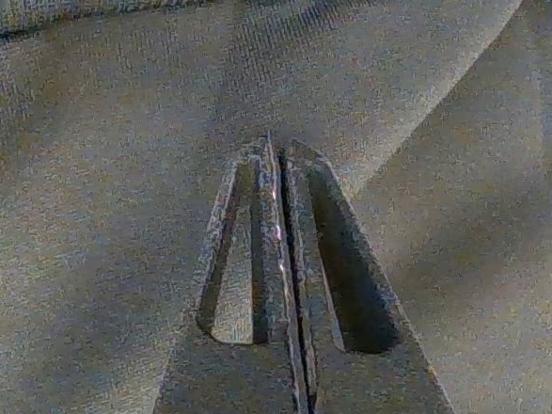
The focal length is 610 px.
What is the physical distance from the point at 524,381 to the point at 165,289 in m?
0.12

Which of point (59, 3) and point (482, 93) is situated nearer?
point (59, 3)

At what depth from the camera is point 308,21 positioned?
0.440 feet

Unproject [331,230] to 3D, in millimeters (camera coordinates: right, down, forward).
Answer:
(9, 4, 105)

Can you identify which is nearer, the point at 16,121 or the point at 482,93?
the point at 16,121

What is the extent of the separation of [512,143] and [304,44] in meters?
0.08

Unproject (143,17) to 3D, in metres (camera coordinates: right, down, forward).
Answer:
(-0.027, -0.039, 0.121)

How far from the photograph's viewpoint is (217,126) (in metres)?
0.14

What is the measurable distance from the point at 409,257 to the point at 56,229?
0.322ft

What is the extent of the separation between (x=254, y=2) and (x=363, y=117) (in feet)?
0.12

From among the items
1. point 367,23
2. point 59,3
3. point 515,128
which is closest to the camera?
point 59,3

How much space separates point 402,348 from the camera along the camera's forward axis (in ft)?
0.28

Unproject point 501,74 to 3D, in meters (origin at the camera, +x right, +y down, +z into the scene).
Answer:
(0.063, -0.037, 0.175)

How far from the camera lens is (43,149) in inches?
4.75

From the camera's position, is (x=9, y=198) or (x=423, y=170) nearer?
(x=9, y=198)

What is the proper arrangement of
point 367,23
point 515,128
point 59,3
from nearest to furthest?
point 59,3, point 367,23, point 515,128

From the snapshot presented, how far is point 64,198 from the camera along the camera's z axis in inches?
4.95

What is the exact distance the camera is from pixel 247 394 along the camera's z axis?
7.9 centimetres

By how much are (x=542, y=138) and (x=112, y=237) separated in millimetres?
129

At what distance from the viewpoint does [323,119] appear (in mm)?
139

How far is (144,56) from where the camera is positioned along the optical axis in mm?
125

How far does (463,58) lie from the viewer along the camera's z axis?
0.489ft
